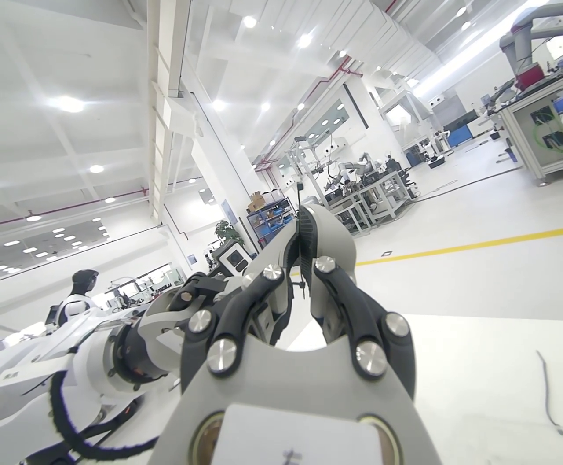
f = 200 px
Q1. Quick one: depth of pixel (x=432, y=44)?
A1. About 534 cm.

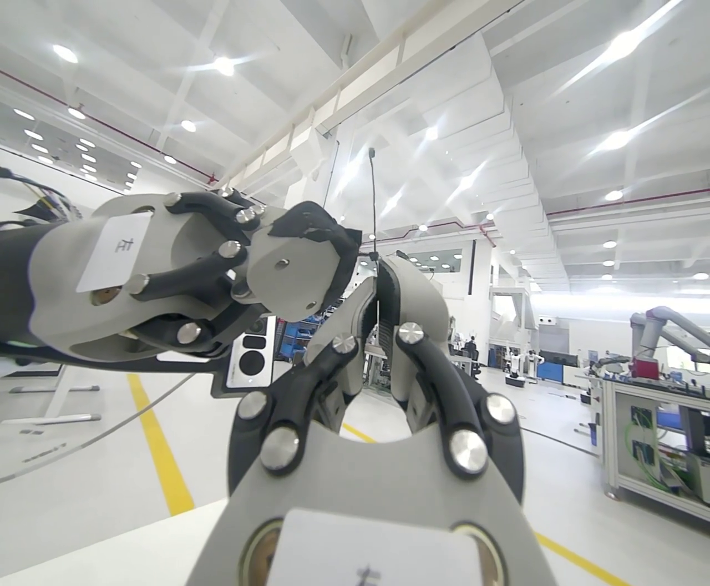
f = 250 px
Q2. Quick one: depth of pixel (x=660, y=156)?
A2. About 340 cm.

